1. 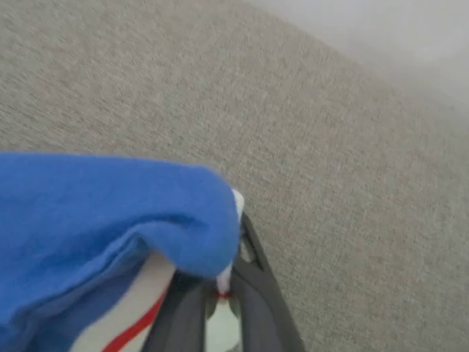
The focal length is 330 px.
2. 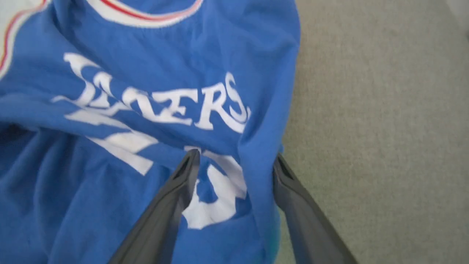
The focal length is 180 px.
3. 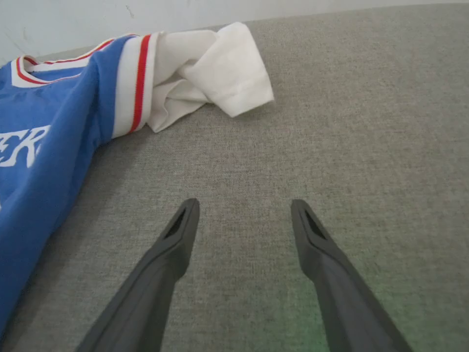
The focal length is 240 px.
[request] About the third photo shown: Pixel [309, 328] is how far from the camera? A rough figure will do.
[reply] 9 centimeters
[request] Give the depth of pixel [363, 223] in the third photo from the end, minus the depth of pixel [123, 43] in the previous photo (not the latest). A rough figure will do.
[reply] 4 centimeters
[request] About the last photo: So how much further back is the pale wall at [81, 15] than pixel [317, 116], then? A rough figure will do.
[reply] 27 centimeters
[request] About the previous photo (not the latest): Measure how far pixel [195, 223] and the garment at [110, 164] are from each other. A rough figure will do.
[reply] 7 centimeters
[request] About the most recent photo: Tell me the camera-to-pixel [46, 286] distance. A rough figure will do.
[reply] 12 centimeters
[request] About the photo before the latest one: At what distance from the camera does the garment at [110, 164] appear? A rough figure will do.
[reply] 13 centimeters
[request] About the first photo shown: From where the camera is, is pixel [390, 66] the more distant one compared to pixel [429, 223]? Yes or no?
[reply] Yes
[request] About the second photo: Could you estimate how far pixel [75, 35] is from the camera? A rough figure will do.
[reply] 15 centimeters
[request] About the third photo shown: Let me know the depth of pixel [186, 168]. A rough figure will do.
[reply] 14 centimeters
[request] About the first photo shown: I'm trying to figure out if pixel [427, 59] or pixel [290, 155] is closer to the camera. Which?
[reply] Pixel [290, 155]
